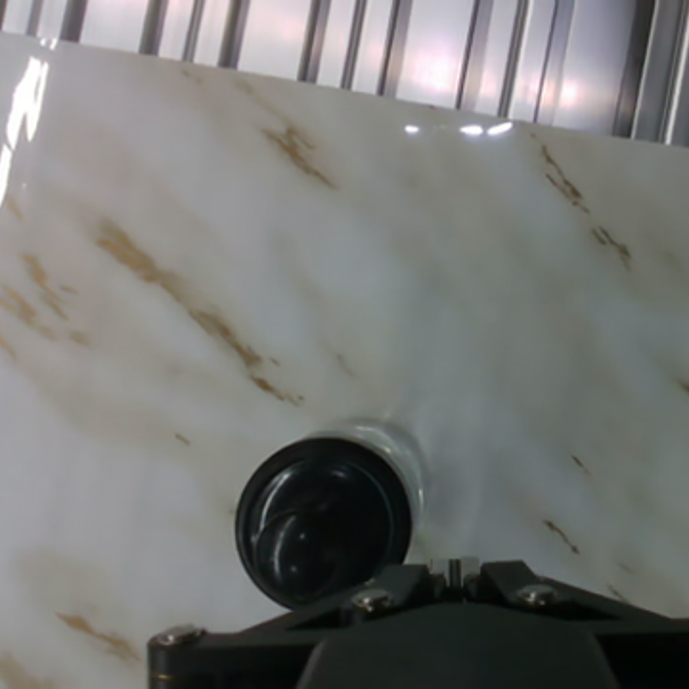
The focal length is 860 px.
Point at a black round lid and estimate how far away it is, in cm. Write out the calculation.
Pixel: (322, 515)
Endpoints: (238, 546), (401, 484)
Span in pixels = sqrt((401 - 238)**2 + (546 - 484)**2) = 174 px
Physical span ~ 6.2 cm
Distance from the camera = focal length * physical span / span in pixels = 860 * 6.2 / 174 = 30.6 cm
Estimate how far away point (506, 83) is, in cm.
43.9
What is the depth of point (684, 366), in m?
0.433
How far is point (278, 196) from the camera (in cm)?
43.4
